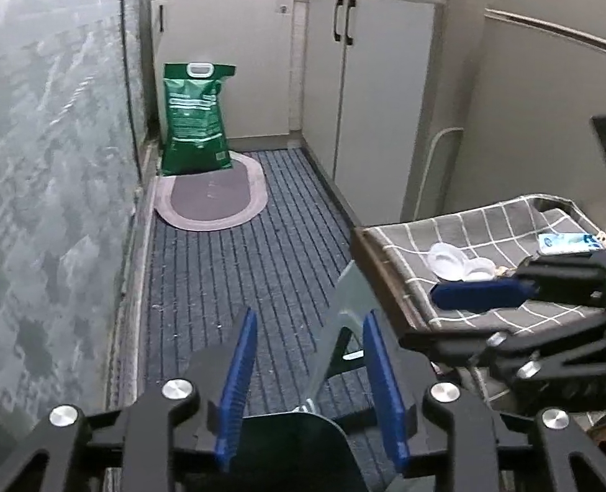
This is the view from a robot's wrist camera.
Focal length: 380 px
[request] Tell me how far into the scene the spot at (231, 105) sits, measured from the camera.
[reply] ~1430 mm.
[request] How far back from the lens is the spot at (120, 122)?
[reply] ~824 mm.
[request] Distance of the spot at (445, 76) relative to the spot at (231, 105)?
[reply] ~1010 mm.
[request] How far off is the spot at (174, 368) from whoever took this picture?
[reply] ~735 mm.
